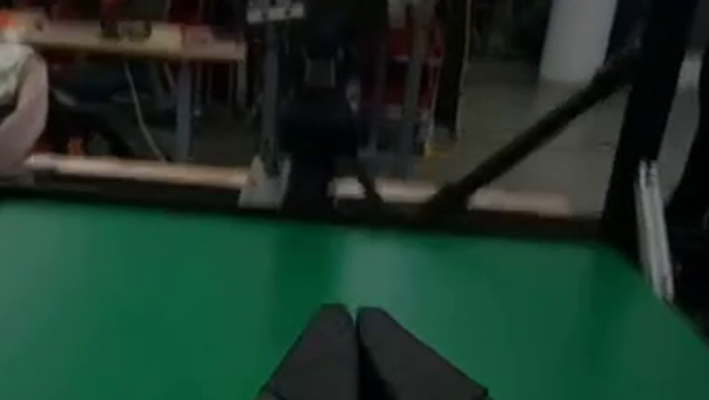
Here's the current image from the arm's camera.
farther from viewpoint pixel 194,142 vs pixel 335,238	pixel 194,142
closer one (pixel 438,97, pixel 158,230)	pixel 158,230
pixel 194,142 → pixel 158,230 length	9ft
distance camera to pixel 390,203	3ft
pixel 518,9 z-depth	16ft
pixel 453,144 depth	14ft
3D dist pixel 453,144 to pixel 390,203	12ft
